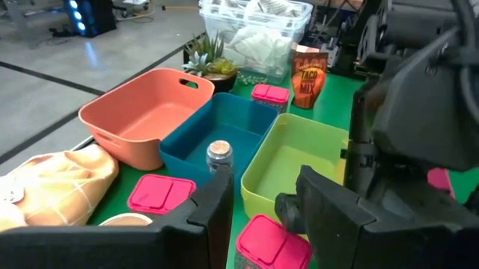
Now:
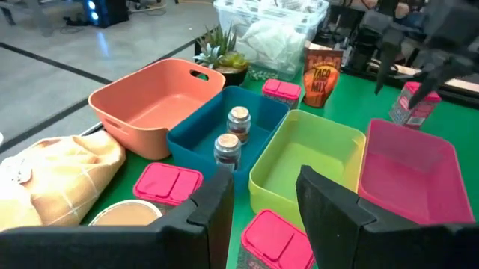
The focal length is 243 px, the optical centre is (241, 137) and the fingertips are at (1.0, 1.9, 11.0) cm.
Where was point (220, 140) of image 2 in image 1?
[212, 148]
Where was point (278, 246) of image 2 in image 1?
[271, 251]
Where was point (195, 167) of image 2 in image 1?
[188, 176]
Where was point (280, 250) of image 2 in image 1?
[274, 254]
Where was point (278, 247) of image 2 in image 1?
[272, 251]
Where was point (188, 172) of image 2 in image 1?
[181, 181]
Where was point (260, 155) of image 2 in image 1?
[251, 160]
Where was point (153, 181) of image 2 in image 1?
[146, 192]
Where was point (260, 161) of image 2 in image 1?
[252, 167]
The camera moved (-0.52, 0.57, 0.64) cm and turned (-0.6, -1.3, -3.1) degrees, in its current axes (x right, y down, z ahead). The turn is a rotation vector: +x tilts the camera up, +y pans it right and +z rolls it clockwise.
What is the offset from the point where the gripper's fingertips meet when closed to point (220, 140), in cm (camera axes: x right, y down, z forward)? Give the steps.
In image 1: (212, 148)
Lens distortion: small
Corrected for the turn = (212, 148) rotated by (0.6, 1.3, 3.1) degrees = (217, 144)
Parallax in y = 144 - 140 = 4 px, too small to triangulate
Estimated depth ≈ 36.4 cm
Right of the camera ≈ -3.2 cm
Down from the camera ≈ 0.6 cm
From the fingertips = (right, down, depth) - fingertips = (-3.2, 0.6, 36.4) - (1.0, 1.9, 11.0) = (-4.2, -1.3, 25.4) cm
If I closed now, would that point be between the fingertips? no
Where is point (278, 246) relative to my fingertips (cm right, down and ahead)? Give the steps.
In image 1: (271, 251)
Lens distortion: small
Corrected for the turn = (271, 251) rotated by (0.6, 1.3, 3.1) degrees = (270, 250)
Parallax in x = 270 - 278 = -8 px, too small to triangulate
Estimated depth ≈ 23.0 cm
Right of the camera ≈ 3.5 cm
Down from the camera ≈ 10.5 cm
From the fingertips = (right, down, depth) - fingertips = (3.5, 10.5, 23.0) - (1.0, 1.9, 11.0) = (2.5, 8.6, 12.0) cm
If I closed now, would that point be between the fingertips? no
